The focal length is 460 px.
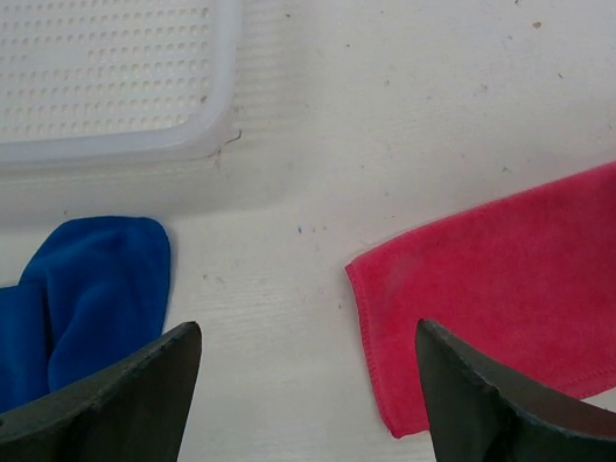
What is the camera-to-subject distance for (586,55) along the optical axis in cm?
34.6

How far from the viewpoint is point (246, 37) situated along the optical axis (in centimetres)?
38.1

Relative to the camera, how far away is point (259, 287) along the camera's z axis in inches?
13.06

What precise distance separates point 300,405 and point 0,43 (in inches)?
15.18

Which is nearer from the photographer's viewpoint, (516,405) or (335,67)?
(516,405)

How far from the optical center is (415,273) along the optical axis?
31.7cm

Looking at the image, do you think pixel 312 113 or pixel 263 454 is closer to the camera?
pixel 263 454

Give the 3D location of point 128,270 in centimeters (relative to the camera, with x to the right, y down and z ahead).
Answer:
(-12.9, 2.9, 33.5)

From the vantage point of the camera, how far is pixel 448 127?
0.34 meters

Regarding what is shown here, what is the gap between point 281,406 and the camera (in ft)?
1.02

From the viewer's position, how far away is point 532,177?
1.075ft

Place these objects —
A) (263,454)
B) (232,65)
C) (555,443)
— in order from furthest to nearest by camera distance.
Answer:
(263,454) > (232,65) > (555,443)

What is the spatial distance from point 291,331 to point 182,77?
22.0cm

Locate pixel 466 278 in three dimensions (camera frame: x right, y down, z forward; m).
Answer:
(0.111, 0.033, 0.312)

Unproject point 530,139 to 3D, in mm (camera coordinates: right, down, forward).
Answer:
(167, -69, 335)

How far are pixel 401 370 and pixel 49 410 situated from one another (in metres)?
0.25

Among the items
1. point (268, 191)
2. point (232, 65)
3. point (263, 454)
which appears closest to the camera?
point (232, 65)

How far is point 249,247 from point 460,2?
0.26m

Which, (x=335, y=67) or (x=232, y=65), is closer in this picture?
(x=232, y=65)

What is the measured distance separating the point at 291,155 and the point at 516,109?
176mm

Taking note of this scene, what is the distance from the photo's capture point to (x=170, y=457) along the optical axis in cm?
11.9

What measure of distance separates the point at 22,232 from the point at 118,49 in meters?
0.17

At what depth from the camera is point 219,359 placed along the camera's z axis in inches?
12.70
